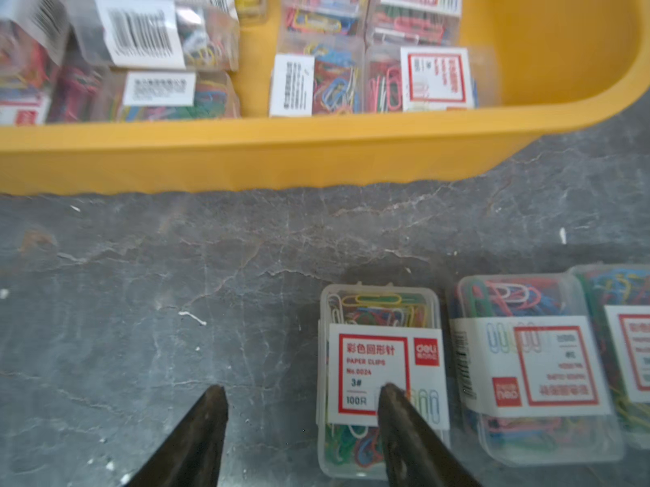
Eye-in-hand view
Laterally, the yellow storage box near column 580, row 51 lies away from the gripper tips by 11.6 cm right.
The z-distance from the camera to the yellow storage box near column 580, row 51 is 11.5 cm.
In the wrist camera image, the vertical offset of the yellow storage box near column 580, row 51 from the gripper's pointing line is 10.4 cm up.
